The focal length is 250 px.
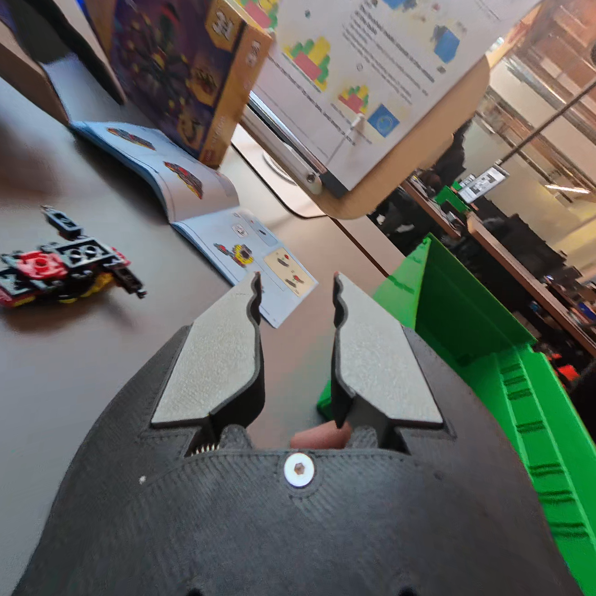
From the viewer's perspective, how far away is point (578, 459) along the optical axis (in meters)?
0.21

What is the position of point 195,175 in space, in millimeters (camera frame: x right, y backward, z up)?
(-103, -249, 122)

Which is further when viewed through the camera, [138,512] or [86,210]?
[86,210]

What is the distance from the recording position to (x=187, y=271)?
20.6 cm

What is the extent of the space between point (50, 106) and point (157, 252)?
0.11 m

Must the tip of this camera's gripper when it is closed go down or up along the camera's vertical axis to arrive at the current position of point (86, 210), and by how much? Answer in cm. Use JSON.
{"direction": "up", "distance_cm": 5.0}

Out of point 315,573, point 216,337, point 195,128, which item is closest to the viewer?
point 315,573

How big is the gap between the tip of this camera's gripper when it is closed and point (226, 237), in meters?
0.13

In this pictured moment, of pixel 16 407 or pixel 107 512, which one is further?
pixel 16 407

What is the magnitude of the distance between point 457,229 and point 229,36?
166.8cm

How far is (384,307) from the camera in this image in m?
0.24

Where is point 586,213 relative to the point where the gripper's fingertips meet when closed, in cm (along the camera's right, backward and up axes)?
(538.4, -451.7, 156.6)

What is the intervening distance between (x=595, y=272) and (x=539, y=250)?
4463 mm

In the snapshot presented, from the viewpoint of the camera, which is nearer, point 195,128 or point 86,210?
point 86,210

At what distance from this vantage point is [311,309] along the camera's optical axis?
0.27 meters

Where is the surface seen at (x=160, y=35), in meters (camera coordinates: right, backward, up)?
(-0.136, -0.249, 0.261)

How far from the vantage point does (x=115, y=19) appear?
26.3 cm

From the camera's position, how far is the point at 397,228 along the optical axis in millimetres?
1969

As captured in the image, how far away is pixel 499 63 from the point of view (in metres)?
4.32

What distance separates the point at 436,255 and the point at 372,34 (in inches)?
10.91

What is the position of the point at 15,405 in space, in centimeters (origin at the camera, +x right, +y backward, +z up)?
(-12.5, -11.1, -4.8)

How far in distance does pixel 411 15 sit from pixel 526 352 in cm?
43.1

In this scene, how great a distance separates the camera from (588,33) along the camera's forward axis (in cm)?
368.5

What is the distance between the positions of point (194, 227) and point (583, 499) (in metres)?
0.39

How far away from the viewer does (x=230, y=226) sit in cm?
26.1

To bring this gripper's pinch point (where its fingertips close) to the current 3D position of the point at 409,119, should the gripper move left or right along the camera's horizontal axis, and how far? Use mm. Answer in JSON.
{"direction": "right", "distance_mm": 129}

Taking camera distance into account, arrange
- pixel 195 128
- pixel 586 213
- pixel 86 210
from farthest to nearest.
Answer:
pixel 586 213 > pixel 195 128 > pixel 86 210
